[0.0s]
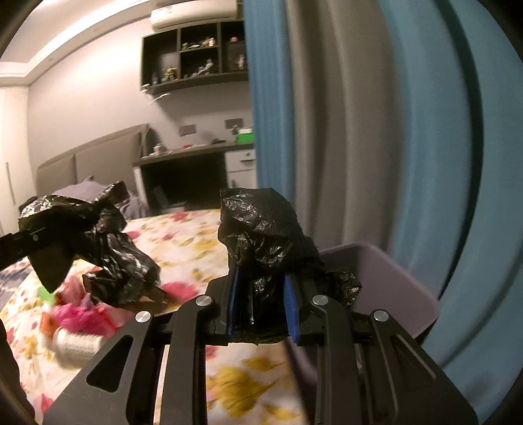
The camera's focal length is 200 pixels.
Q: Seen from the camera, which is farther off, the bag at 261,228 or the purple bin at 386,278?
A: purple bin
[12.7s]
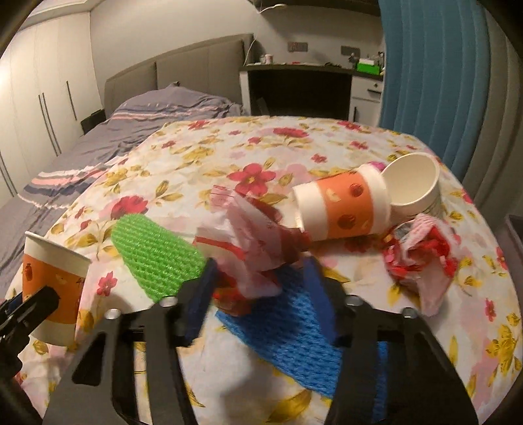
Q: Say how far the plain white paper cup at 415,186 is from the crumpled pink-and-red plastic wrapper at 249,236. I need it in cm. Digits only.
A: 15.3
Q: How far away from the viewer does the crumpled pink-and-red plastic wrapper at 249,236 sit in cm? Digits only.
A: 10.8
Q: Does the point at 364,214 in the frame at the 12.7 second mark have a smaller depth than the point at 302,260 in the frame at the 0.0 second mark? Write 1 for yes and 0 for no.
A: 0
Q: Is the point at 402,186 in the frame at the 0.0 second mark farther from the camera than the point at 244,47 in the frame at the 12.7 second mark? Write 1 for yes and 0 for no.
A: 0
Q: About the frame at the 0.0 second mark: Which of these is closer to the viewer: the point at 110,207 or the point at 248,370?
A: point at 110,207
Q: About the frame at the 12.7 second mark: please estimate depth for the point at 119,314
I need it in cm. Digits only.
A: 6.0
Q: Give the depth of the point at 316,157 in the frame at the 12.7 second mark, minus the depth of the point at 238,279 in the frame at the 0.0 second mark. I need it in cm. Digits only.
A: 22.8
